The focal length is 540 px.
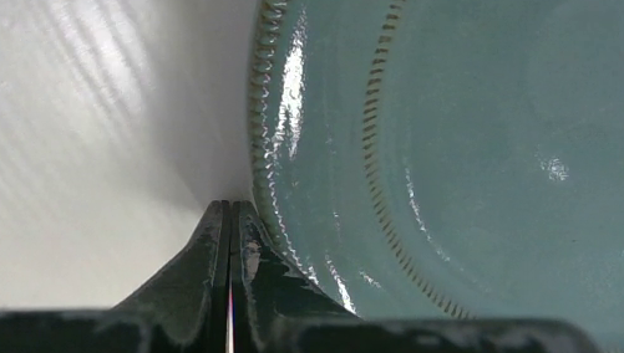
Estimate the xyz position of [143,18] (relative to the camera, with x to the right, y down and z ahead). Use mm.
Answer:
(-39, -37, 119)

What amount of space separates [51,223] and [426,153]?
0.103 meters

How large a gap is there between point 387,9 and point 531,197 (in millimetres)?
68

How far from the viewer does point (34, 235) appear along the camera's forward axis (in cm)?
14.3

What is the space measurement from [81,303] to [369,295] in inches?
3.37

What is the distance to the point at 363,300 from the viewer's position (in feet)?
0.512

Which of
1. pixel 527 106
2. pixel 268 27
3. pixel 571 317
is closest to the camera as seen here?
pixel 268 27

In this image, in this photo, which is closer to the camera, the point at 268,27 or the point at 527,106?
the point at 268,27

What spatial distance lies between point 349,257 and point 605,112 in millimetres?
75

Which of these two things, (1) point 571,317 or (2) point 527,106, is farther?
(1) point 571,317

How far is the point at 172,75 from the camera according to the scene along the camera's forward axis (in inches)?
5.01

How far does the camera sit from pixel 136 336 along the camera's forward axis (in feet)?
0.105

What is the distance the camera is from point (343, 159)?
0.138 m

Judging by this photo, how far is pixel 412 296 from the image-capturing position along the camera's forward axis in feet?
0.527

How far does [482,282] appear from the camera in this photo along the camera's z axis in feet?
0.542

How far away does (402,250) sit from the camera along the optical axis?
15.4cm

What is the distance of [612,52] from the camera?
0.451 ft

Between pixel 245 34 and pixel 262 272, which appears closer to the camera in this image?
pixel 262 272

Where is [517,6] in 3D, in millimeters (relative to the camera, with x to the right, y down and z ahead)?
(47, -39, 129)

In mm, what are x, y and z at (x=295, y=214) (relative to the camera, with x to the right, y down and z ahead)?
(-5, 10, 141)

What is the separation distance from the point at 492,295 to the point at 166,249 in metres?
0.096

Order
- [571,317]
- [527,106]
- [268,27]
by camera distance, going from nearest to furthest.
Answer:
[268,27] → [527,106] → [571,317]
